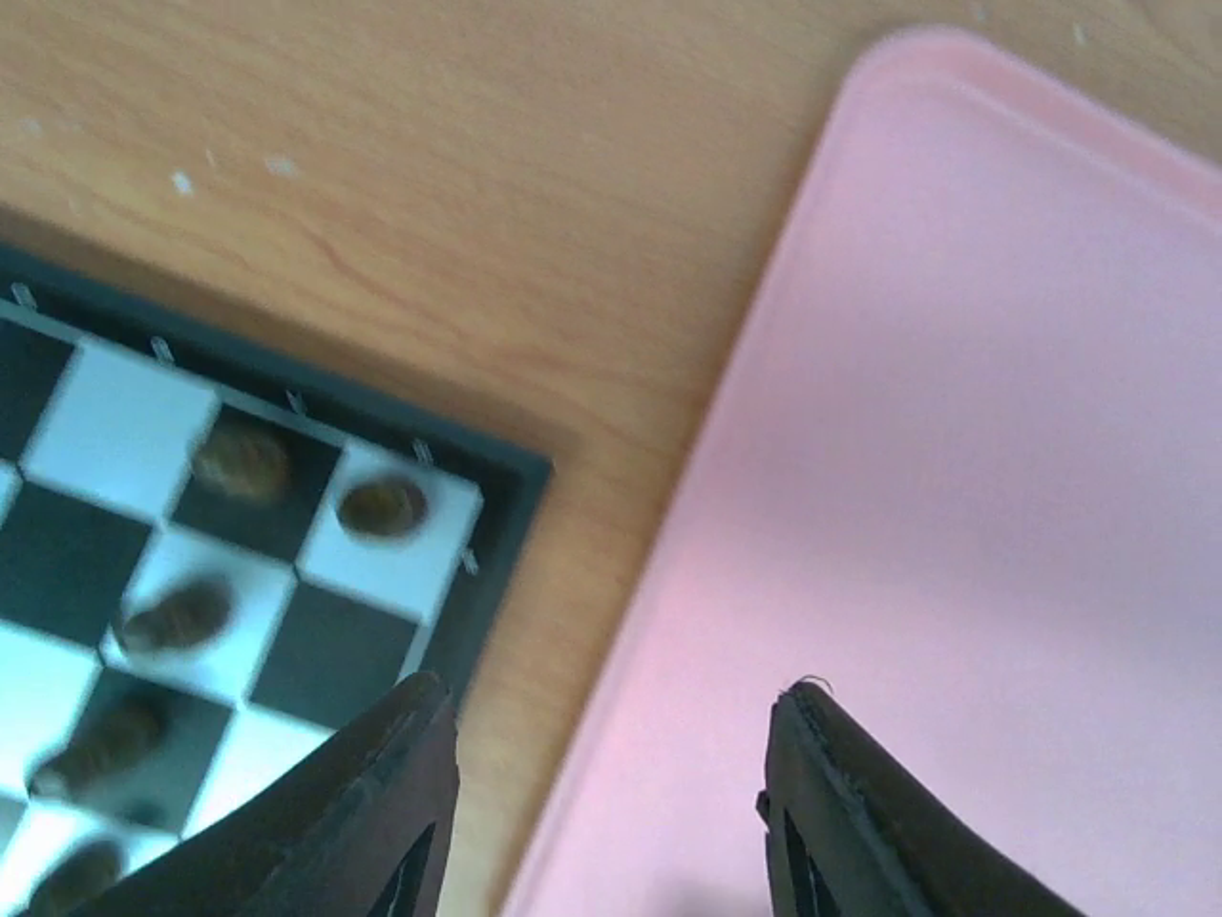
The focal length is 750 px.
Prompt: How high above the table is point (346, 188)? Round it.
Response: 0 cm

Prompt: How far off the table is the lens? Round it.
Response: 20 cm

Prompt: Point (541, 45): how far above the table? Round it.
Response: 0 cm

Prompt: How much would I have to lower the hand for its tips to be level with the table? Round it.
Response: 10 cm

